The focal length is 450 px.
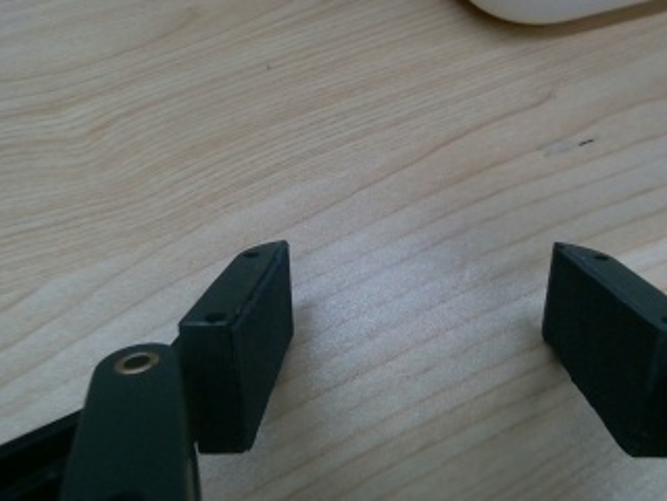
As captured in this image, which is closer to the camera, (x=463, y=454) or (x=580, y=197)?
(x=463, y=454)

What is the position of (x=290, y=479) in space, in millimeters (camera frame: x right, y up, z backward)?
(-9, -47, -94)

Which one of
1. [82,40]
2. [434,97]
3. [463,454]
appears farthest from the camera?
[82,40]

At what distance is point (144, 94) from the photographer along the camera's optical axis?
0.495ft

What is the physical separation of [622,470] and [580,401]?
0.049ft

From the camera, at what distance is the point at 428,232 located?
0.119 metres

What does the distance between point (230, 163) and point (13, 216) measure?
5.9cm

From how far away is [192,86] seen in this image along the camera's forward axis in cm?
15.1

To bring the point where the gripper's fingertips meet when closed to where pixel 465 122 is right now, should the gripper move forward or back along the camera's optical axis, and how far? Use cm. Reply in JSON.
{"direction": "forward", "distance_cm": 2.4}

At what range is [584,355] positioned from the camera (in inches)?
3.00

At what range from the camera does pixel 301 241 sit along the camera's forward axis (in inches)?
4.75

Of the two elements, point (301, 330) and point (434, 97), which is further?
point (434, 97)

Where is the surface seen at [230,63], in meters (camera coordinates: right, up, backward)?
(-0.034, 0.063, -0.156)

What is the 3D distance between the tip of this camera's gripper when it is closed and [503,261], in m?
0.024

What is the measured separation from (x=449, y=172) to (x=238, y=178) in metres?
0.060

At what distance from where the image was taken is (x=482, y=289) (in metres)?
0.110

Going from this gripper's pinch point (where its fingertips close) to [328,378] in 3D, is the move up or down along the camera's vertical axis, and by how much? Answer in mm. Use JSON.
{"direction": "down", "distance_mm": 21}

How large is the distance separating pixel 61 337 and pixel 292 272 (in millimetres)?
56

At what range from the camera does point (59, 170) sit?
0.138 metres

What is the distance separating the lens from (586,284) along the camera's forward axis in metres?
0.075

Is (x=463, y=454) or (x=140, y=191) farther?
(x=140, y=191)

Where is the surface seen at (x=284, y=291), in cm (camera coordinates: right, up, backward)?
(-0.9, -0.8, -9.0)

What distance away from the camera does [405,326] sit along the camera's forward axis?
10.7 cm

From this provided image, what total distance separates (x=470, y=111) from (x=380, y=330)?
76 mm

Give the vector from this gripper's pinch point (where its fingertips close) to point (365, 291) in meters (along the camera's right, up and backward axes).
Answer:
(-0.012, -0.002, 0.000)

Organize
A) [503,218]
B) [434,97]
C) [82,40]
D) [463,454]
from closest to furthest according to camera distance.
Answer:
[463,454] < [503,218] < [434,97] < [82,40]

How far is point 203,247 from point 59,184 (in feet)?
0.161
